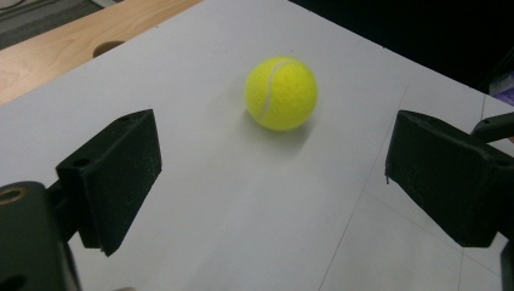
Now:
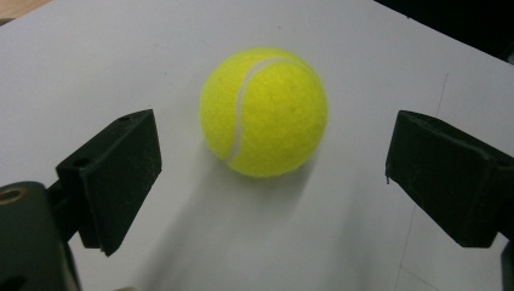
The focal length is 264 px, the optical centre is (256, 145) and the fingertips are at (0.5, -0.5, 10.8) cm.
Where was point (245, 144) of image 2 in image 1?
[271, 103]
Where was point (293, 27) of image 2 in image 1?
[301, 51]
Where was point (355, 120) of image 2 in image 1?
[340, 109]
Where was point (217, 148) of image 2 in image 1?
[255, 108]
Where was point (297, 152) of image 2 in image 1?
[299, 110]
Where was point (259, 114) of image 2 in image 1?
[280, 87]
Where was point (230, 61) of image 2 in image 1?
[265, 61]
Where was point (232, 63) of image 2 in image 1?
[265, 62]
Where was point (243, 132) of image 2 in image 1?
[270, 97]
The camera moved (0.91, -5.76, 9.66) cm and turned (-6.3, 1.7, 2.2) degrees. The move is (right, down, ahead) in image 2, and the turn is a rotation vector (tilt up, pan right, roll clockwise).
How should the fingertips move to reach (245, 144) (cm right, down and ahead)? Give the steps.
Match in image 1: (271, 103)
Lens distortion: small
With the camera's turn undone = (271, 103) rotated by (6.3, -1.7, -2.2) degrees = (261, 72)
Shift in y = 72 − 144 = -72 px
Pixels from centre = 72 − 145 = -73 px
Depth = (focal length × move down − pixels from centre × move ahead) ÷ shift = (264 × (-5.76) − (-73) × 9.66) ÷ (-72) = (-1520.64 − (-705.18)) ÷ (-72) = -815.46 ÷ (-72) = 11.3 cm
Right of the camera = (x − centre x) × depth ÷ focal length = (245 − 256) × 11.3 ÷ 264 = -0.5 cm
Down from the camera = (y − centre y) × depth ÷ focal length = (144 − 145) × 11.3 ÷ 264 = 0.0 cm
From the fingertips = (right, down, depth) − fingertips = (-0.5, 0.0, 11.3) − (0.5, -0.5, 10.8) = (-1.0, 0.5, 0.5) cm
Is that point where the fingertips would close? yes
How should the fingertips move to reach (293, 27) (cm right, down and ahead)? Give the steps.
Match in image 1: (301, 51)
Lens distortion: small
With the camera's turn undone = (301, 51) rotated by (6.3, -1.7, -2.2) degrees = (291, 16)
Shift in y = 16 − 27 = -11 px
Pixels from centre = 16 − 145 = -129 px
Depth = (focal length × move down − pixels from centre × move ahead) ÷ shift = (264 × (-5.76) − (-129) × 9.66) ÷ (-11) = (-1520.64 − (-1246.14)) ÷ (-11) = -274.5 ÷ (-11) = 25.0 cm
Right of the camera ≈ 3.6 cm
Down from the camera ≈ -11.3 cm
From the fingertips = (right, down, depth) − fingertips = (3.6, -11.3, 25.0) − (0.5, -0.5, 10.8) = (3.1, -10.8, 14.2) cm
Is that point where the fingertips would close? no
